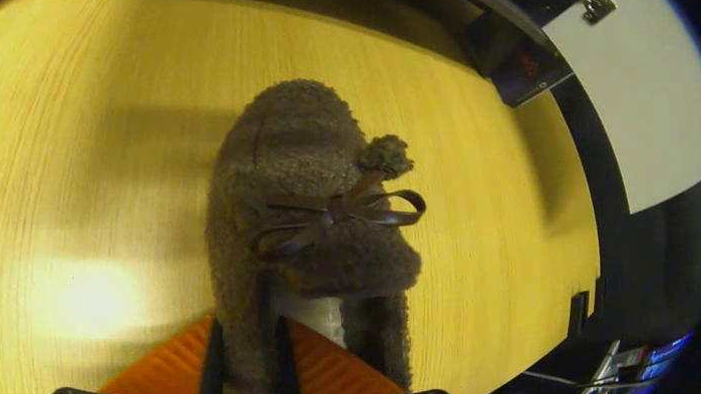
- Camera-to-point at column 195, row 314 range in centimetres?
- 13.9cm
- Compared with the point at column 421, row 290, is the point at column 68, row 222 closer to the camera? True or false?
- True
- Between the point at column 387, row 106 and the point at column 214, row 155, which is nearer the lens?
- The point at column 214, row 155
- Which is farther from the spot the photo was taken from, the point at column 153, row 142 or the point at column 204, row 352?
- The point at column 153, row 142
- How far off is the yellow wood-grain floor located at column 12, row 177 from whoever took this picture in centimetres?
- 10.2cm
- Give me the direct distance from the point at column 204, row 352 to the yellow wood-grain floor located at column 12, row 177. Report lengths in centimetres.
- 15.4cm
